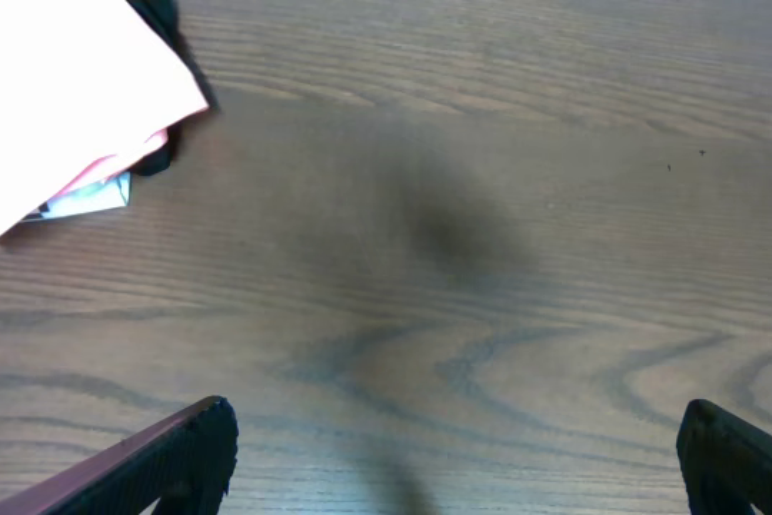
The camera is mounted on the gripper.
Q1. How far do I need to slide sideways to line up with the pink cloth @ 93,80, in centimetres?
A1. My estimate is 24.5 cm to the left.

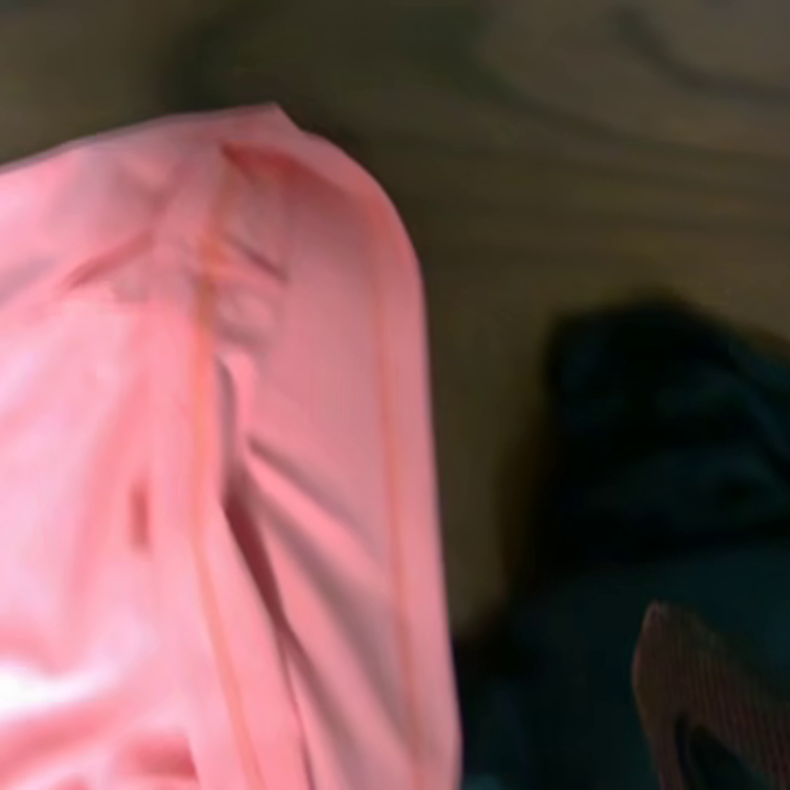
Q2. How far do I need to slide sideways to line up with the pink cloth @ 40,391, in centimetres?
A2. My estimate is 8.3 cm to the left.

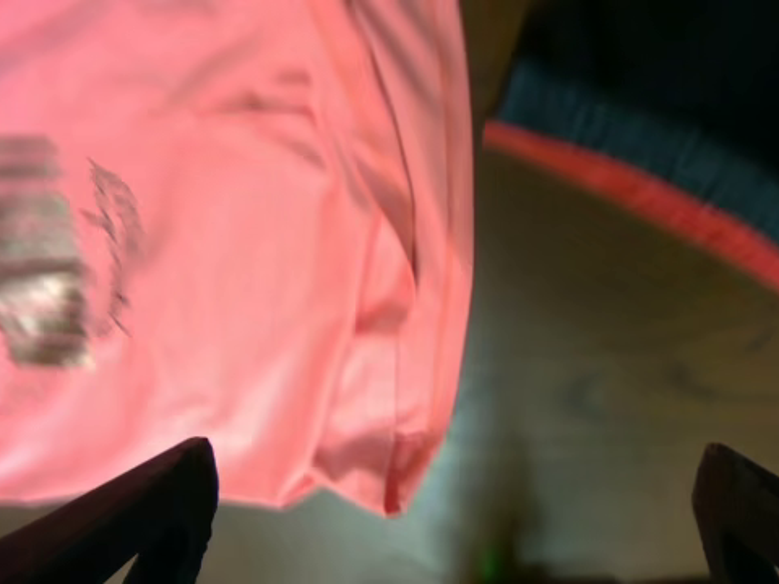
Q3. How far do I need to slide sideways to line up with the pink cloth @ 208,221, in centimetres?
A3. My estimate is 15.7 cm to the left.

